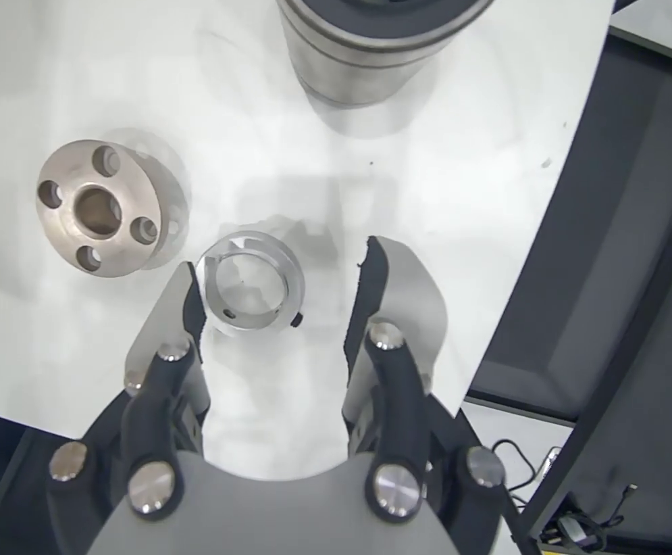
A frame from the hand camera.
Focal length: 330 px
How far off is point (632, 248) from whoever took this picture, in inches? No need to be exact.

The depth is 28 in.

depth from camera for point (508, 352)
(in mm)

Close to 794 mm.

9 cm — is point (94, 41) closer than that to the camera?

no

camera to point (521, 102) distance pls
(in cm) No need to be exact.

13 cm.

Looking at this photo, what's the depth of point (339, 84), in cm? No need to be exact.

Roughly 10 cm from the viewpoint.

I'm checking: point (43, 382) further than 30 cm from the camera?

no

